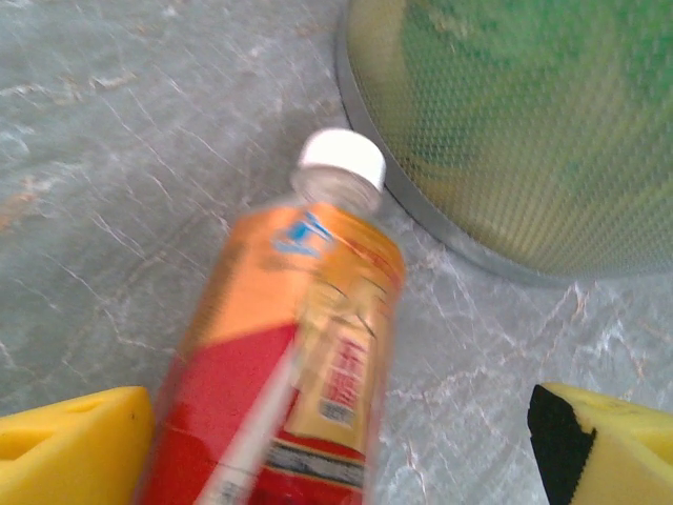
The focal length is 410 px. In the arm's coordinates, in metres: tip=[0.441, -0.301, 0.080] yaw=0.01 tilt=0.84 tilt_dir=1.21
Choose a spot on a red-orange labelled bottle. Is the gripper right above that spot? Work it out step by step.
Red-orange labelled bottle: at (296, 357)
Spot straight below the gripper: (336, 406)
Offset right in the picture ≈ -0.011 m
Offset up in the picture ≈ 0.011 m
Picture right, in the arm's axes = (cos(yaw), sin(yaw)) = (cos(0.01), sin(0.01)) = (1.000, 0.010)
Picture up, in the arm's axes = (-sin(yaw), cos(yaw)) = (-0.010, 1.000)
Move = offset right × picture right + offset up × picture up = -0.011 × (1.000, 0.010) + 0.011 × (-0.010, 1.000) = (-0.011, 0.011) m
Target = tip + move = (0.441, -0.301) + (-0.011, 0.011) = (0.430, -0.290) m
Length of the move = √((-0.011)² + 0.011²) = 0.016 m
Lined up (within 0.02 m)? 0.016 < 0.02, so yes
